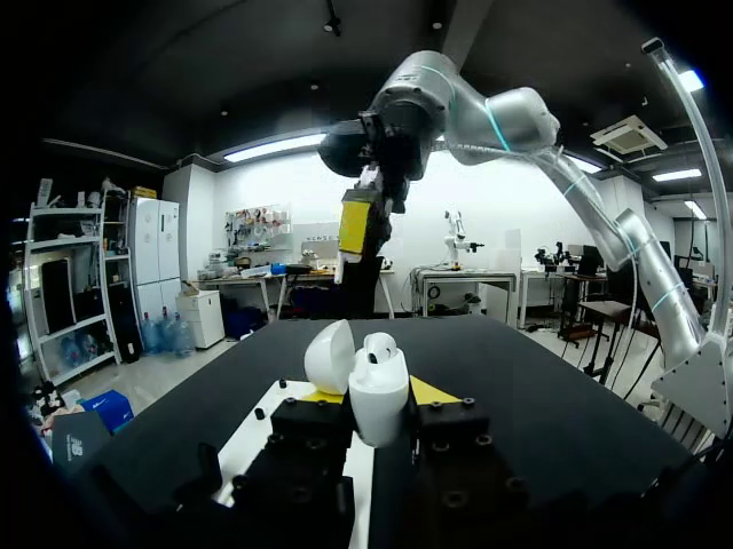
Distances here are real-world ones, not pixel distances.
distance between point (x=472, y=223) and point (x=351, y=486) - 3.30m
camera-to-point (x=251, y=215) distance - 3.06m
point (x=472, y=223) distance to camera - 3.02m
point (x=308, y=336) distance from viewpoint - 0.57m
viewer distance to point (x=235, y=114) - 2.32m
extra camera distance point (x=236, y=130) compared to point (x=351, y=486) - 2.28m
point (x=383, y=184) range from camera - 0.21m
